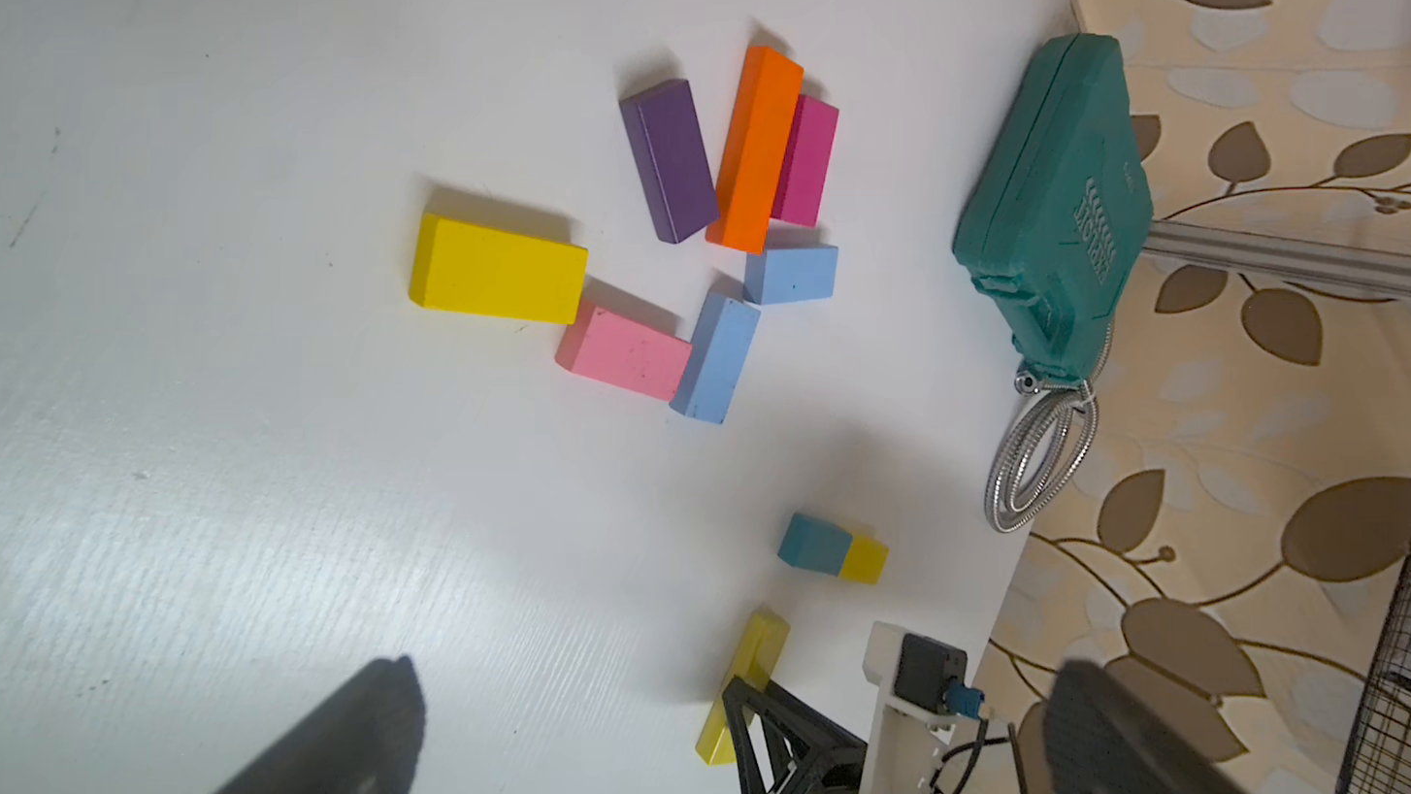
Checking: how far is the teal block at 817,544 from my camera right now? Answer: 0.427 metres
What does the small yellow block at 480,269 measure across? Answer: 0.029 metres
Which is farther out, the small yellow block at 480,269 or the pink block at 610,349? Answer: the pink block
